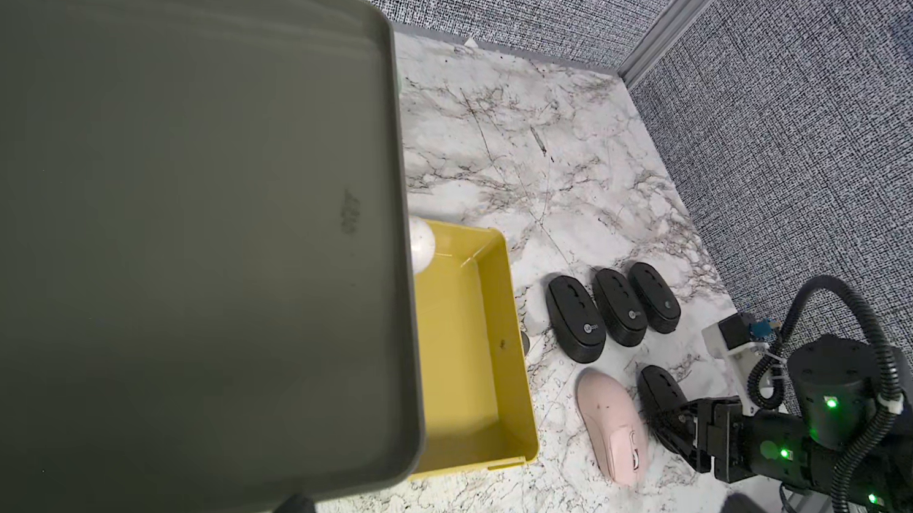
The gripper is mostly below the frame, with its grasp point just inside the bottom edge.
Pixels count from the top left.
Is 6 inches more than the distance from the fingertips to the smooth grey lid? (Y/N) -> Y
